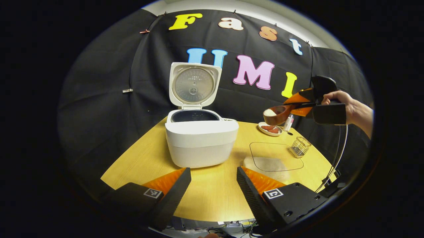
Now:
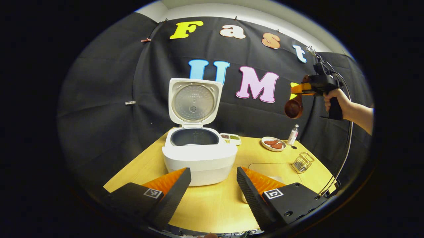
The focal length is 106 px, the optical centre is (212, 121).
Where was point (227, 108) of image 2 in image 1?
[224, 94]
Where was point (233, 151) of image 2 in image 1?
[234, 127]
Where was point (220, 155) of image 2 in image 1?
[222, 129]
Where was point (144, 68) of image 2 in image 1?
[142, 57]
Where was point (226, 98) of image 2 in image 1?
[223, 84]
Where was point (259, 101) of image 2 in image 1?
[255, 88]
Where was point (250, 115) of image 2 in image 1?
[246, 101]
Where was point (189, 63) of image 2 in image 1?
[187, 52]
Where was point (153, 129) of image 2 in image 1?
[150, 116]
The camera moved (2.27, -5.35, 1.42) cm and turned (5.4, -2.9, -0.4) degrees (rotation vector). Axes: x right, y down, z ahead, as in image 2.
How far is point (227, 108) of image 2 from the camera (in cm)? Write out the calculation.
In image 1: (224, 94)
Lens distortion: small
Without the rotation = (224, 94) rotated by (-5.4, 2.9, 0.4) degrees = (229, 104)
Shift in y = 104 - 108 = -4 px, too small to triangulate
Depth by eye ≈ 84.5 cm
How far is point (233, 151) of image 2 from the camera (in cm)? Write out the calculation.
In image 1: (234, 127)
Lens distortion: too large to triangulate
Depth by eye ≈ 30.2 cm
